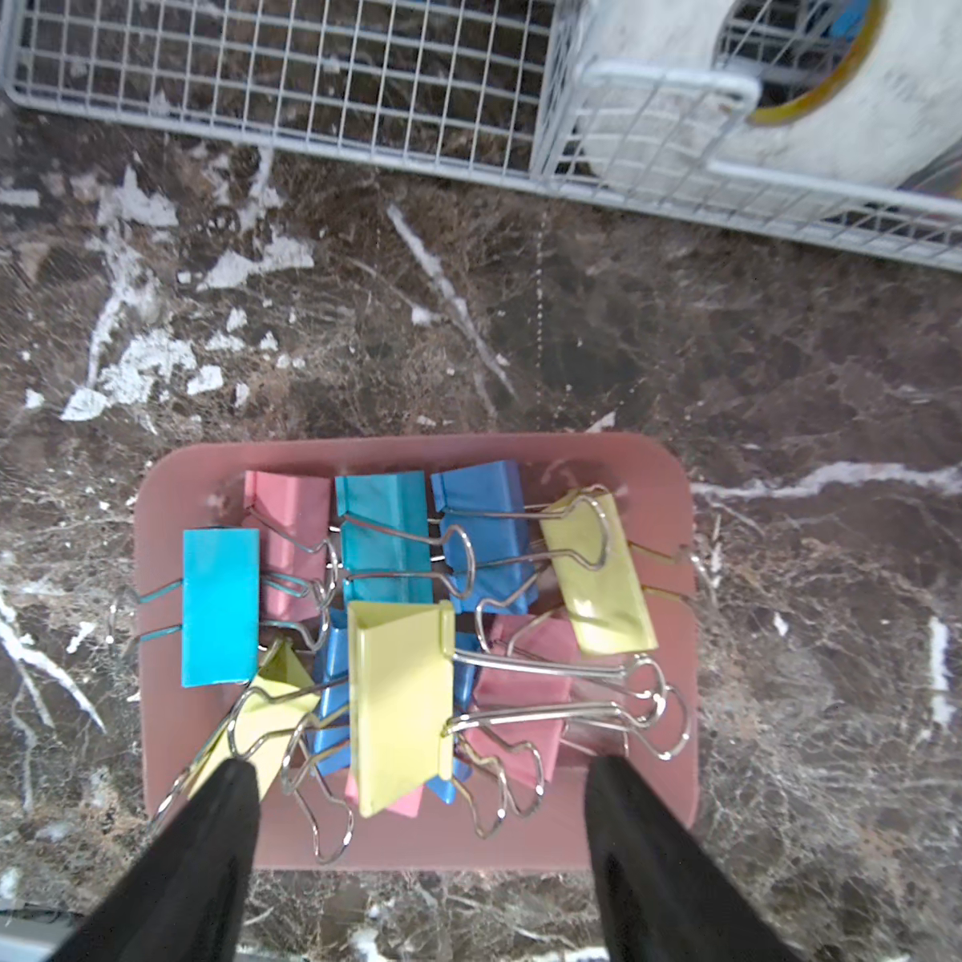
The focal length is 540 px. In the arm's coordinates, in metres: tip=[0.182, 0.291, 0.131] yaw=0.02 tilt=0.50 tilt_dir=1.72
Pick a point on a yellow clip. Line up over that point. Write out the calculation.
Yellow clip: pixel (398, 636)
Where the gripper would land: (434, 670)
Offset right in the picture ≈ -0.010 m
Offset up in the picture ≈ 0.011 m
Picture right, in the arm's axes = (cos(yaw), sin(yaw)) = (cos(0.02), sin(0.02)) = (1.000, 0.020)
Picture up, in the arm's axes = (-sin(yaw), cos(yaw)) = (-0.020, 1.000)
Move = offset right × picture right + offset up × picture up = -0.010 × (1.000, 0.020) + 0.011 × (-0.020, 1.000) = (-0.010, 0.011) m
Goal = tip + move = (0.182, 0.291) + (-0.010, 0.011) = (0.172, 0.302) m
Length of the move = √((-0.010)² + 0.011²) = 0.015 m
Lined up already (within 0.02 m)? 0.015 < 0.02, so yes
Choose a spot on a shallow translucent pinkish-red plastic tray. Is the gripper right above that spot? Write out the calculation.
Shallow translucent pinkish-red plastic tray: pixel (200, 495)
Where the gripper would land: (434, 670)
Offset right in the picture ≈ -0.086 m
Offset up in the picture ≈ 0.049 m
Picture right, in the arm's axes = (cos(yaw), sin(yaw)) = (cos(0.02), sin(0.02)) = (1.000, 0.020)
Picture up, in the arm's axes = (-sin(yaw), cos(yaw)) = (-0.020, 1.000)
Move = offset right × picture right + offset up × picture up = -0.086 × (1.000, 0.020) + 0.049 × (-0.020, 1.000) = (-0.087, 0.047) m
Goal = tip + move = (0.182, 0.291) + (-0.087, 0.047) = (0.095, 0.338) m
Length of the move = √((-0.087)² + 0.047²) = 0.099 m
Lined up (within 0.02 m)? 0.099 ≥ 0.02, so no
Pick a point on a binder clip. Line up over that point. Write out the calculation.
Binder clip: pixel (382, 503)
Where the gripper would land: (434, 670)
Offset right in the picture ≈ -0.020 m
Offset up in the picture ≈ 0.046 m
Picture right, in the arm's axes = (cos(yaw), sin(yaw)) = (cos(0.02), sin(0.02)) = (1.000, 0.020)
Picture up, in the arm's axes = (-sin(yaw), cos(yaw)) = (-0.020, 1.000)
Move = offset right × picture right + offset up × picture up = -0.020 × (1.000, 0.020) + 0.046 × (-0.020, 1.000) = (-0.021, 0.046) m
Goal = tip + move = (0.182, 0.291) + (-0.021, 0.046) = (0.161, 0.337) m
Length of the move = √((-0.021)² + 0.046²) = 0.051 m
Lined up already (within 0.02 m)? 0.051 ≥ 0.02, so no
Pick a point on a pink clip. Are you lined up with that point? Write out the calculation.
Pink clip: pixel (286, 499)
Where the gripper would land: (434, 670)
Offset right in the picture ≈ -0.054 m
Offset up in the picture ≈ 0.048 m
Picture right, in the arm's axes = (cos(yaw), sin(yaw)) = (cos(0.02), sin(0.02)) = (1.000, 0.020)
Picture up, in the arm's axes = (-sin(yaw), cos(yaw)) = (-0.020, 1.000)
Move = offset right × picture right + offset up × picture up = -0.054 × (1.000, 0.020) + 0.048 × (-0.020, 1.000) = (-0.055, 0.047) m
Goal = tip + move = (0.182, 0.291) + (-0.055, 0.047) = (0.127, 0.338) m
Length of the move = √((-0.055)² + 0.047²) = 0.072 m
Lined up (within 0.02 m)? 0.072 ≥ 0.02, so no
